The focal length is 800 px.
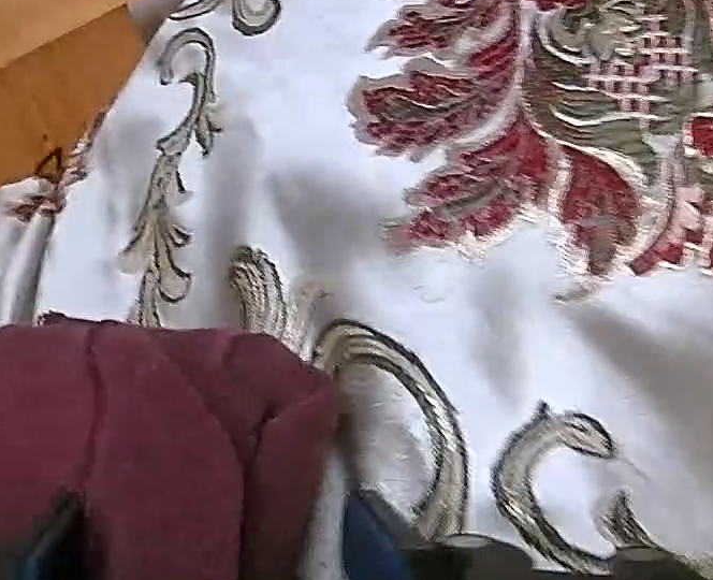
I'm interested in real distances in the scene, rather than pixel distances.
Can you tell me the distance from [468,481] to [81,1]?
33.0 cm

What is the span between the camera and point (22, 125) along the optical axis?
398 millimetres

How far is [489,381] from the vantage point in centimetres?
18.5

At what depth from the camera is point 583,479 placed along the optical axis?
0.538ft

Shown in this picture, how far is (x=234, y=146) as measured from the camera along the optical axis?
0.266 metres

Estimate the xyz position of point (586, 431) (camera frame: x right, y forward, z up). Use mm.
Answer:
(52, 171, -31)

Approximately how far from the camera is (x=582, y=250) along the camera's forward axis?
0.645 feet

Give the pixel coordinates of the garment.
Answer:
(119, 432)

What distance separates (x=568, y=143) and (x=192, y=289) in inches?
4.84

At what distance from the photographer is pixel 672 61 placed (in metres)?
0.212

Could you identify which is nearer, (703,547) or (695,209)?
(703,547)

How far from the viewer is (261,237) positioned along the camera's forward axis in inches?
9.33

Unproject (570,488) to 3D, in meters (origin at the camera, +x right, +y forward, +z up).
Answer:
(0.047, 0.164, -0.041)

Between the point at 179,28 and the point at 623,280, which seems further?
the point at 179,28

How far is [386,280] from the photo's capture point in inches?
8.19

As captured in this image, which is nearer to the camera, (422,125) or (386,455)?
(386,455)

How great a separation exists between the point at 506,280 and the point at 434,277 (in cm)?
1.8

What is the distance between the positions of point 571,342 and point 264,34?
0.168m
